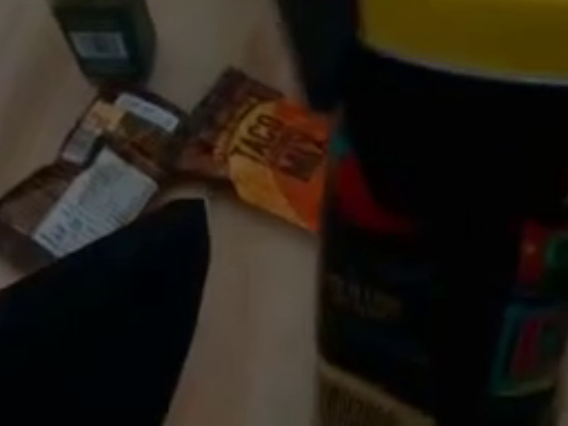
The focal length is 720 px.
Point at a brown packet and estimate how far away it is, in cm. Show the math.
Pixel: (87, 191)
Opposite edges: (14, 263), (169, 104)
Size in pixels = sqrt((169 - 14)^2 + (263 - 104)^2) = 222 px
Actual size ≈ 12.0 cm
Distance = focal length * actual size / size in pixels = 720 * 12.0 / 222 = 38.9 cm
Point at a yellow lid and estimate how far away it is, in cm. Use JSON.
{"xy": [502, 3], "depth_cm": 8.9}
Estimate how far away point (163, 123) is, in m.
0.43
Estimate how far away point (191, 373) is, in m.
0.36
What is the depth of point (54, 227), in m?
0.39
